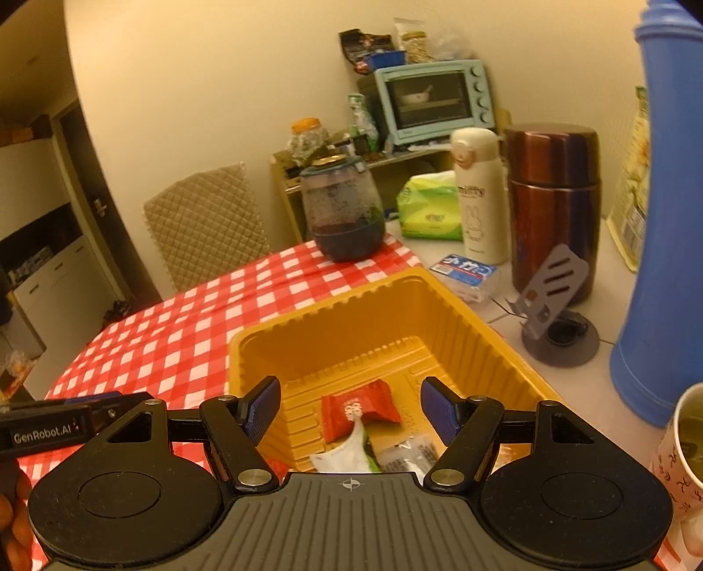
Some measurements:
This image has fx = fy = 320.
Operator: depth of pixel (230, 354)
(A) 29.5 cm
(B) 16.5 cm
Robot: A
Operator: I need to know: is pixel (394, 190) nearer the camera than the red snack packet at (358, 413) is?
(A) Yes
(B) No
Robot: B
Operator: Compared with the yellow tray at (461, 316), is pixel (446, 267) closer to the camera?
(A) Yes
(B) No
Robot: B
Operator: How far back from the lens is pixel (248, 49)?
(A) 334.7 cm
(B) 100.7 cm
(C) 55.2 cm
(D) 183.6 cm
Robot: B
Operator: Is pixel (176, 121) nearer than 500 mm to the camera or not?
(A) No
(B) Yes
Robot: A
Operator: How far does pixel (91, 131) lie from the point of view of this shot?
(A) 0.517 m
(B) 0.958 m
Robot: B
